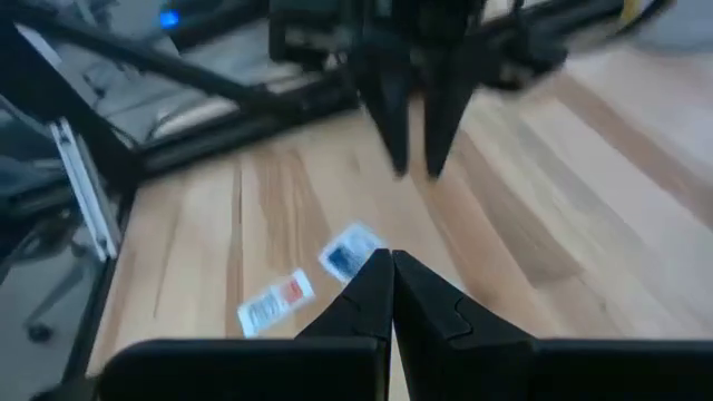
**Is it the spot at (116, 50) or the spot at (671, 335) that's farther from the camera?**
spot at (116, 50)

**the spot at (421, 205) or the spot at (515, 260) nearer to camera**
spot at (515, 260)

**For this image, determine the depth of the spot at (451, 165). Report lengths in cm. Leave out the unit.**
35.2

